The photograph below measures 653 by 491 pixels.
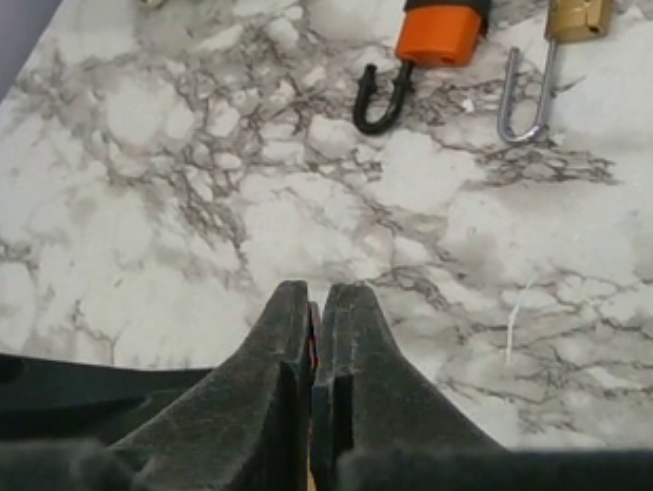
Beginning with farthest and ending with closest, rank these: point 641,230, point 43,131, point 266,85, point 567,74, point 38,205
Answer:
point 43,131 > point 38,205 > point 266,85 > point 567,74 > point 641,230

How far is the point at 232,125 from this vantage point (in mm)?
508

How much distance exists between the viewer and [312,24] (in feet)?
1.647

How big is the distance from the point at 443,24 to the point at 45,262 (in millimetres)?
320

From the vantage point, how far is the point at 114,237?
53.4 cm

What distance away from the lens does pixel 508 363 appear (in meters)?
0.338

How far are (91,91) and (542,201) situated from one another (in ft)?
1.291

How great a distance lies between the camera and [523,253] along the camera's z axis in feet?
1.161

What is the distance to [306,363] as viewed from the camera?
4.18 inches

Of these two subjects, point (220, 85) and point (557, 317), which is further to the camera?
point (220, 85)

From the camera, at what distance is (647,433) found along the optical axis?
0.968 ft

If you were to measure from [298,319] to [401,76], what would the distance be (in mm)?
321

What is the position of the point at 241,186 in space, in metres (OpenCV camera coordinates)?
(-0.049, -0.034, 0.481)

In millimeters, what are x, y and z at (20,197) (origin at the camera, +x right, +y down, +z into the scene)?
(-228, -37, 627)

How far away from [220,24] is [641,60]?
30.2 cm

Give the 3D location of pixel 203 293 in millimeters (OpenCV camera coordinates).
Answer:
(-67, 26, 463)

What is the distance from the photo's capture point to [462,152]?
0.395 metres

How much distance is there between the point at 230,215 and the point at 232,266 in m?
0.033

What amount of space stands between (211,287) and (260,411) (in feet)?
1.236

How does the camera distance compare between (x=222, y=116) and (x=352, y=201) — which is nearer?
(x=352, y=201)

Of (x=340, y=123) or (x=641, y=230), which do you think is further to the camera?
(x=340, y=123)

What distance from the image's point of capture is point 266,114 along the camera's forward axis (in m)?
0.492

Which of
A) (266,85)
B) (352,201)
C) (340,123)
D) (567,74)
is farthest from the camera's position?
(266,85)
